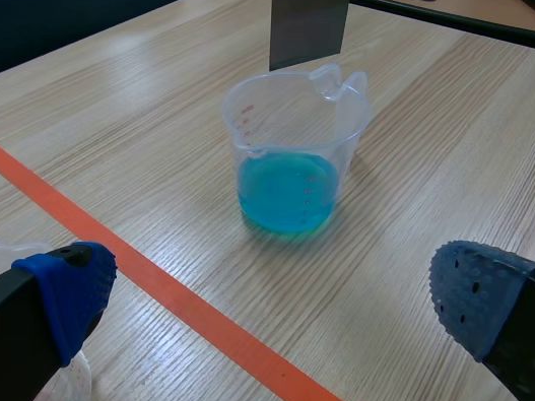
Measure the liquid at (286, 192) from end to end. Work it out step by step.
Physical span: about 6.7 cm
Opposite edges: (239, 192), (336, 192)
Span in pixels = 336 - 239 = 97 px
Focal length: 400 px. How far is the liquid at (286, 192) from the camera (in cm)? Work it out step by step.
Depth = focal length * physical span / span in pixels = 400 * 6.7 / 97 = 27.6 cm
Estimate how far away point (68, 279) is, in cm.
9.1
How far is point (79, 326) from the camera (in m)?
0.100
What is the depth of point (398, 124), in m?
0.380
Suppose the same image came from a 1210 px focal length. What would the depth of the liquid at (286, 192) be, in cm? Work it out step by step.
Depth = focal length * physical span / span in pixels = 1210 * 6.7 / 97 = 83.6 cm
